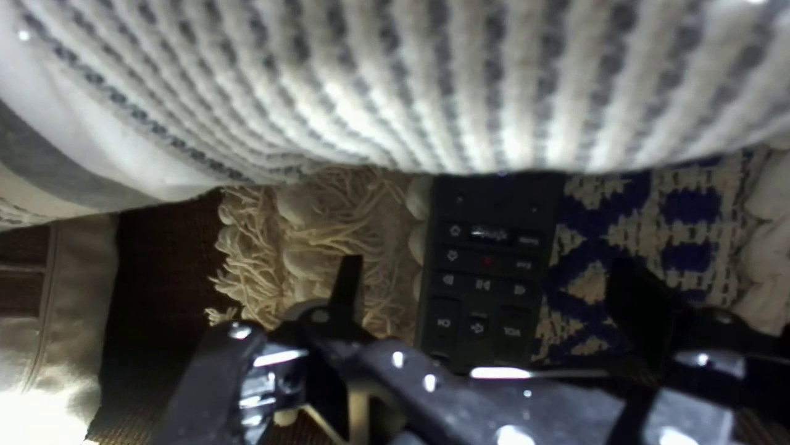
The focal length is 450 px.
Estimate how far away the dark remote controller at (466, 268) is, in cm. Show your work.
True size ≈ 4.5 cm
Edge pixels: (424, 264), (543, 277)
Apparent size = √((543 - 424)² + (277 - 264)²) = 120 px
Distance from the camera = focal length × true size / apparent size = 450 × 4.5 / 120 = 16.9 cm
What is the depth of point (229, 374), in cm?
9.2
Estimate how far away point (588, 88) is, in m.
0.060
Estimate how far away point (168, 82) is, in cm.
8.4
